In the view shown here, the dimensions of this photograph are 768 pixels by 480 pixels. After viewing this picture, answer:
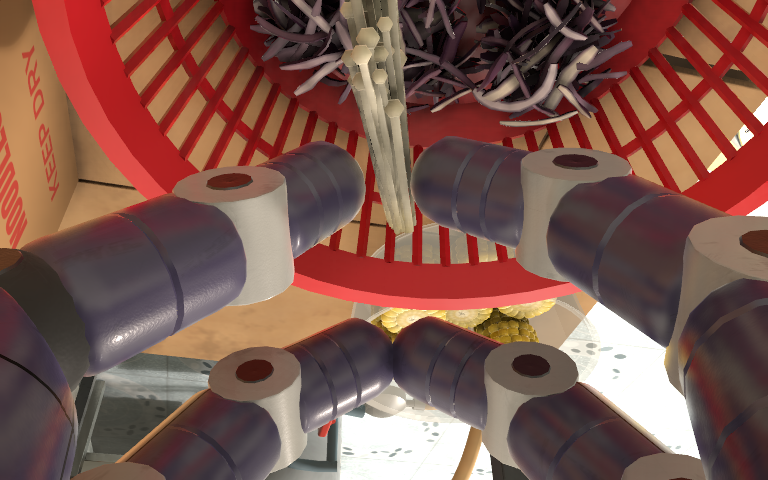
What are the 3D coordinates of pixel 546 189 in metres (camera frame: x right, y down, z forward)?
(0.037, -0.012, 0.151)

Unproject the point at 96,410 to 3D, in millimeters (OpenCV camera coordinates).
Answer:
(-814, 483, 1866)

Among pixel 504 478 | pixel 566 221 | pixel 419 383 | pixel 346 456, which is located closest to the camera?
pixel 566 221

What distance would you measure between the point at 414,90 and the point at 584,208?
0.205 metres

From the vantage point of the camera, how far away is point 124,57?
345 millimetres

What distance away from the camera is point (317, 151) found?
17.6cm

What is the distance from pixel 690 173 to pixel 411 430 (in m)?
1.921

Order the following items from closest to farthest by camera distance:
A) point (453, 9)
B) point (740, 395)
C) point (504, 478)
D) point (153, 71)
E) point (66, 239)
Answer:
point (740, 395), point (66, 239), point (453, 9), point (153, 71), point (504, 478)

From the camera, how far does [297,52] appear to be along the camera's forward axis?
0.964 ft

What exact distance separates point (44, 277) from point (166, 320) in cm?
2.5

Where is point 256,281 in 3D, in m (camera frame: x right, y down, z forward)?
(-0.029, 0.010, 0.151)

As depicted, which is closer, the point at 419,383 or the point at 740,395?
the point at 740,395

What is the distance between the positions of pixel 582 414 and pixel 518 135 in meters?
0.224

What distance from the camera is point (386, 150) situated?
6.93 inches

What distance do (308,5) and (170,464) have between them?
0.641ft

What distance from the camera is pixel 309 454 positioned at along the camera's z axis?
4.895ft

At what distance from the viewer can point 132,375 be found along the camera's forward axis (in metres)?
1.906

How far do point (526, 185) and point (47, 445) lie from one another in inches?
4.43

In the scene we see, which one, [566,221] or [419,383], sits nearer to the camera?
[566,221]

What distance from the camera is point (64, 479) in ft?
0.290

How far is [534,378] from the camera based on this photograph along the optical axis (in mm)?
178

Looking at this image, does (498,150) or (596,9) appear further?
(596,9)

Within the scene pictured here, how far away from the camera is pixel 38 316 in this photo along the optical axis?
11.0 centimetres
